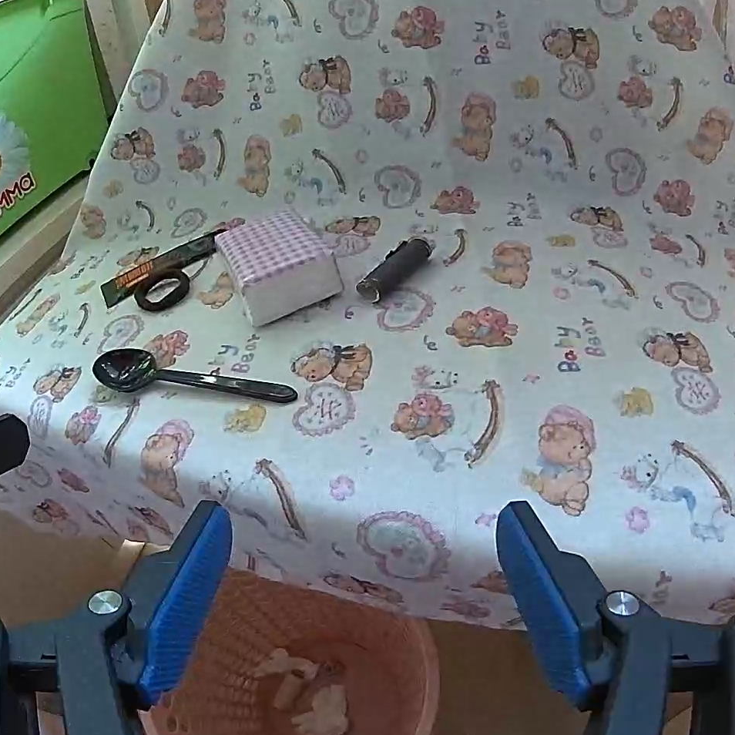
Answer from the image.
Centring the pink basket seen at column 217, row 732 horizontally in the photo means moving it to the right.
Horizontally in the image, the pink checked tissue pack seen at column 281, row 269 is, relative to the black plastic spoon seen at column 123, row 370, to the right.
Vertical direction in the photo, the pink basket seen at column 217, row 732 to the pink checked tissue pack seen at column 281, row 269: up.
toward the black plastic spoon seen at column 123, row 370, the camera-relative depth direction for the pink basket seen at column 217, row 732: closer
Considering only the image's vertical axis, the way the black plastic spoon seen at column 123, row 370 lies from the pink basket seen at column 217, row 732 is up.
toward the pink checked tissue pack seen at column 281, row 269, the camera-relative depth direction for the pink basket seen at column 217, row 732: closer
